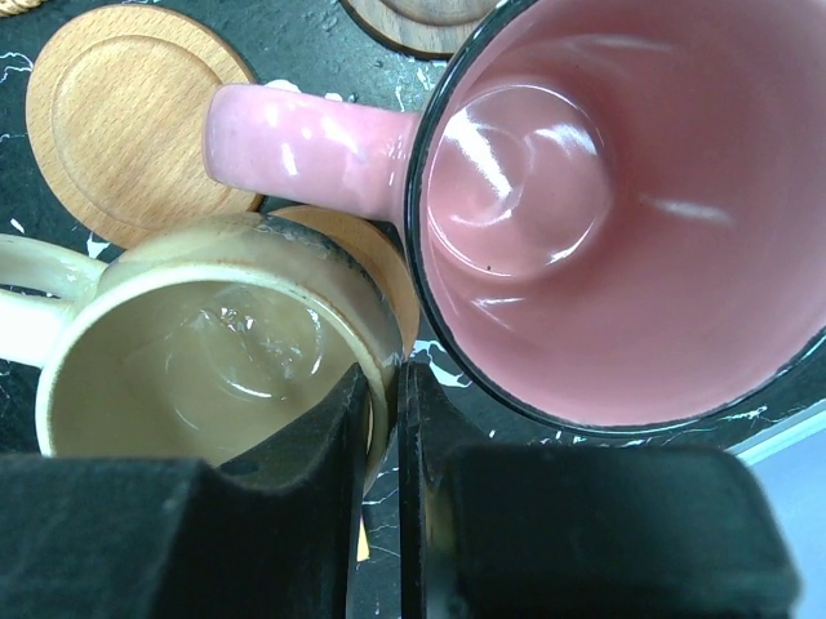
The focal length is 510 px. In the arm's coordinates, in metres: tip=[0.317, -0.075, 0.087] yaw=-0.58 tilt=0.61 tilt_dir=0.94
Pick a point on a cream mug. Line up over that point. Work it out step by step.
Cream mug: at (190, 347)
Going straight down, the gripper lands at: (386, 371)
Gap right in the image ≈ -0.066 m
Gap up in the image ≈ 0.000 m
Image right, in the arm's axes = (cos(yaw), sin(yaw)) = (cos(-0.58), sin(-0.58)) = (0.836, -0.548)
Image up, in the arm's axes = (-sin(yaw), cos(yaw)) = (0.548, 0.836)
Move = gap right × image right + gap up × image up = -0.066 × (0.836, -0.548) + 0.000 × (0.548, 0.836) = (-0.055, 0.036) m
Goal = tip + move = (0.317, -0.075) + (-0.055, 0.036) = (0.262, -0.039) m
Length of the move = √((-0.055)² + 0.036²) = 0.066 m
Lined up before moving (within 0.02 m)? 0.066 ≥ 0.02, so no
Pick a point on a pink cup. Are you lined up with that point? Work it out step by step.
Pink cup: at (603, 187)
Going straight down, the gripper lands at: (386, 371)
Gap right in the image ≈ 0.086 m
Gap up in the image ≈ 0.051 m
Image right, in the arm's axes = (cos(yaw), sin(yaw)) = (cos(-0.58), sin(-0.58)) = (0.836, -0.548)
Image up, in the arm's axes = (-sin(yaw), cos(yaw)) = (0.548, 0.836)
Move = gap right × image right + gap up × image up = 0.086 × (0.836, -0.548) + 0.051 × (0.548, 0.836) = (0.100, -0.004) m
Goal = tip + move = (0.317, -0.075) + (0.100, -0.004) = (0.417, -0.079) m
Length of the move = √(0.100² + (-0.004)²) = 0.100 m
Lined up (within 0.02 m)? 0.100 ≥ 0.02, so no
